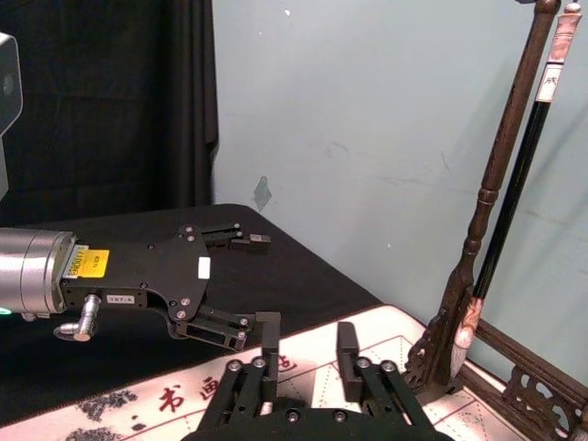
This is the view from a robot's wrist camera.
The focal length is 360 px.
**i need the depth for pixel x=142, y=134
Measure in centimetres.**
84.3 centimetres

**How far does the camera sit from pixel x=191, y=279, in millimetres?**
259 millimetres

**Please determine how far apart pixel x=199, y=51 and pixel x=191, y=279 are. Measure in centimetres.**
71.6 centimetres

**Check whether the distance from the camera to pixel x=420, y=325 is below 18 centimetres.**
no

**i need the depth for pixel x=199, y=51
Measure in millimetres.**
818 millimetres

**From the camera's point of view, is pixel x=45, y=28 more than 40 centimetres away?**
yes

